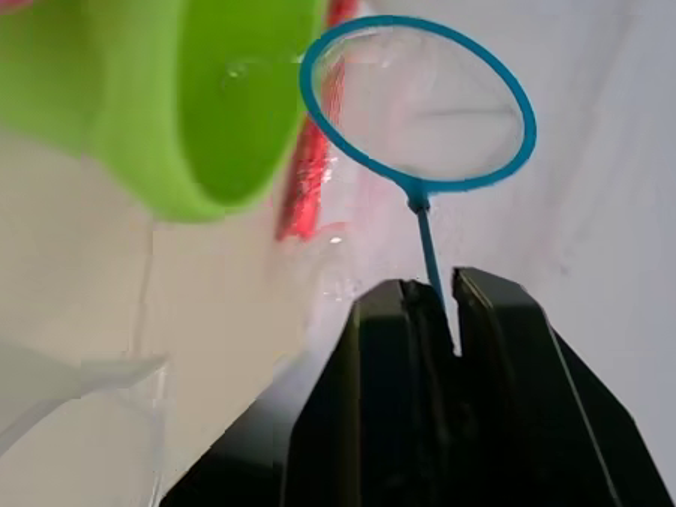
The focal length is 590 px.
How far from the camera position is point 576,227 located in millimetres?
597

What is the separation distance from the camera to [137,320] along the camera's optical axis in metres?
0.319

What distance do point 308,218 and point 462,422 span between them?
1.368ft

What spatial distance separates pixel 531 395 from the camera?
0.061 meters

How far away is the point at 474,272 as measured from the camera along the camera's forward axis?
3.33 inches

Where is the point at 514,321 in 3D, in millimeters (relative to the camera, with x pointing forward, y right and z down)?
(70, 21, 8)

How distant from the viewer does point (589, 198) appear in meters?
0.592

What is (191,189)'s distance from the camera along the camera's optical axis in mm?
174

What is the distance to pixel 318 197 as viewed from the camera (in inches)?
18.73

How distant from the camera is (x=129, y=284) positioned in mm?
305

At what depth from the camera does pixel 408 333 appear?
0.072 meters

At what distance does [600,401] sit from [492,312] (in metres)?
0.016

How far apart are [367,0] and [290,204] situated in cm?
20.7

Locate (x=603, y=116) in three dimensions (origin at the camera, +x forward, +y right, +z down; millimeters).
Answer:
(578, 266, -138)

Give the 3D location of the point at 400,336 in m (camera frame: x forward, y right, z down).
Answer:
(0.071, 0.008, 0.010)

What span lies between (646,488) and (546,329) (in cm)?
2.0
